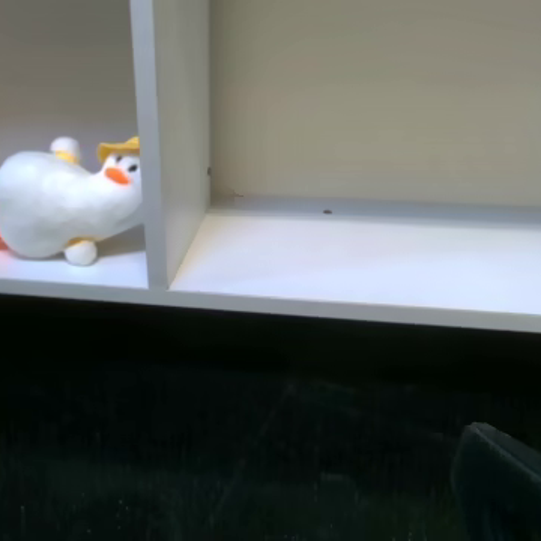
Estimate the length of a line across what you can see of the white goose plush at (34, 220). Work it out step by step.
Physical size ≈ 7.4 cm
Edge pixels: (33, 153), (35, 258)
Size in the image = √((35 − 33)² + (258 − 153)²) = 105 px
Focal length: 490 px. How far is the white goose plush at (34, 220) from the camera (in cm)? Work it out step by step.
Depth = focal length × physical size / size in the image = 490 × 7.4 / 105 = 34.5 cm
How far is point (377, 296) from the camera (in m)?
0.316
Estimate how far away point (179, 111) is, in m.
0.329
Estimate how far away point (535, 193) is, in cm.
45.7
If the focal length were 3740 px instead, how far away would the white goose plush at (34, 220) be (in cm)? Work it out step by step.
Depth = focal length × physical size / size in the image = 3740 × 7.4 / 105 = 263.6 cm
